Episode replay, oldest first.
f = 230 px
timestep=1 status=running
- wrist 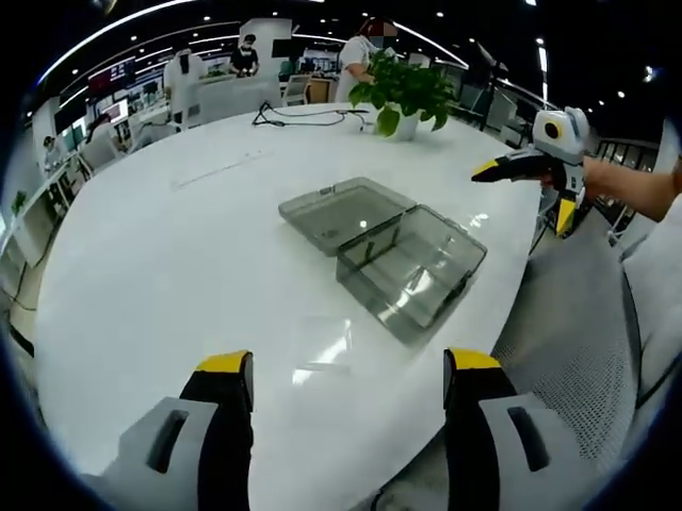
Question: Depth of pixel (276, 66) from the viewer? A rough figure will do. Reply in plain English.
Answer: In camera coordinates, pixel (276, 66) has a depth of 281 centimeters.

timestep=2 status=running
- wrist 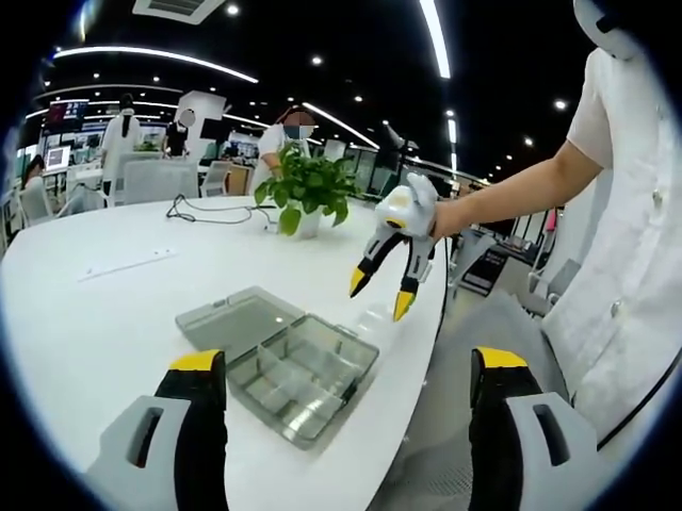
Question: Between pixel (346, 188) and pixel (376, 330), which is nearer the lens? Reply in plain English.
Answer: Between pixel (376, 330) and pixel (346, 188), the one closer to the camera is pixel (376, 330).

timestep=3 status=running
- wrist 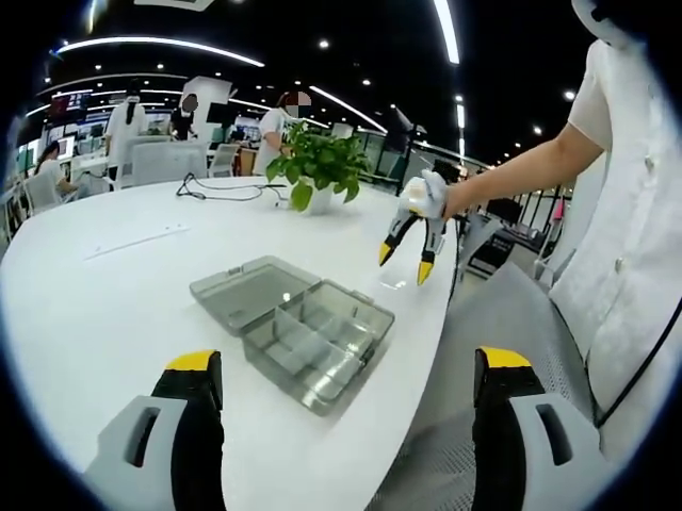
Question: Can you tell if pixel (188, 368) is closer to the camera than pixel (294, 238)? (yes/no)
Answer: yes

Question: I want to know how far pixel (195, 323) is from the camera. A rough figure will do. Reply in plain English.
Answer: Measured from the camera, pixel (195, 323) is 23 centimeters away.

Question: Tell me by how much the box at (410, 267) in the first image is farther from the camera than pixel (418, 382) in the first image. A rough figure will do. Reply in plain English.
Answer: Relative to the camera, the box at (410, 267) in the first image is deeper than pixel (418, 382) in the first image by 10 centimeters.

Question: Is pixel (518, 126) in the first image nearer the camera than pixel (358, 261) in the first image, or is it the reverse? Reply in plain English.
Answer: Depth-wise, of pixel (518, 126) in the first image and pixel (358, 261) in the first image, the nearer is pixel (358, 261) in the first image.

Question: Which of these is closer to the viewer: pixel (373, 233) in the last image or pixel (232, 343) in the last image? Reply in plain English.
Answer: Pixel (373, 233) in the last image and pixel (232, 343) in the last image differ in depth, and the closer of them is pixel (232, 343) in the last image.

